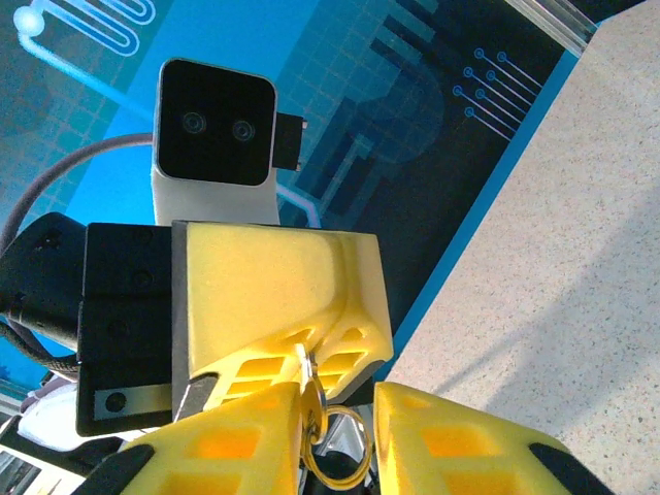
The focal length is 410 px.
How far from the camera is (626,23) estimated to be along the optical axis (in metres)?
0.590

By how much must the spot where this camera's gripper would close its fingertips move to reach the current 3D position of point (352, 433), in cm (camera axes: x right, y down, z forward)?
(3.5, 28.3, 60.9)

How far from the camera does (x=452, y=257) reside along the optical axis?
2.383ft

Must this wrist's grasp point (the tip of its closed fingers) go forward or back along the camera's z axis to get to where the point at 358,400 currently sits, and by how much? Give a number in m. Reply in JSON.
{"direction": "forward", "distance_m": 0.055}

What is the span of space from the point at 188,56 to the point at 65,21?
0.598 feet

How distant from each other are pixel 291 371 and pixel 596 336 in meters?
0.391

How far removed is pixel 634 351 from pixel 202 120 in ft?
1.266

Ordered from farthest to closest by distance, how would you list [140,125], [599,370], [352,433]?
[352,433]
[140,125]
[599,370]

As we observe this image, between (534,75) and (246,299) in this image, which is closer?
(246,299)

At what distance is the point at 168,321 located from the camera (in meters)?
0.134

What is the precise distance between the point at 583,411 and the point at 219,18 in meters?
0.719

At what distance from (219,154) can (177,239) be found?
55mm

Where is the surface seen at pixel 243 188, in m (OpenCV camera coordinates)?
(-0.034, -0.024, 0.154)

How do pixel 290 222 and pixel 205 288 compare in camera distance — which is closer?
pixel 205 288

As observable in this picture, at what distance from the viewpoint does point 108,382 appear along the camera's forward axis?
12.8cm

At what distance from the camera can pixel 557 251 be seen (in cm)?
48.2

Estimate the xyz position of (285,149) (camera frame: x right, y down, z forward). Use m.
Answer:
(-0.019, -0.042, 0.164)

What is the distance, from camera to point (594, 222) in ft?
1.482

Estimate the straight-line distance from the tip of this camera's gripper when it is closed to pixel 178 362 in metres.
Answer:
0.039

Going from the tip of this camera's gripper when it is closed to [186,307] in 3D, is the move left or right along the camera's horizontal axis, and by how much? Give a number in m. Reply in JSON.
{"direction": "left", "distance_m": 0.033}

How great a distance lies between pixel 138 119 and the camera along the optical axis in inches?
25.64

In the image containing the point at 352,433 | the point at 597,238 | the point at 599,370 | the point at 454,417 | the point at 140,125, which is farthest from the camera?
the point at 352,433

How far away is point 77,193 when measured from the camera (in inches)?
25.63

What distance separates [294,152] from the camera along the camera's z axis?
6.58 inches

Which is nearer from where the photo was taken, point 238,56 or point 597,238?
point 597,238

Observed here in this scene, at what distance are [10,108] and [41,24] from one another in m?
0.137

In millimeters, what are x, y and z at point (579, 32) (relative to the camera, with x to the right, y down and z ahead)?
(432, -383, 697)
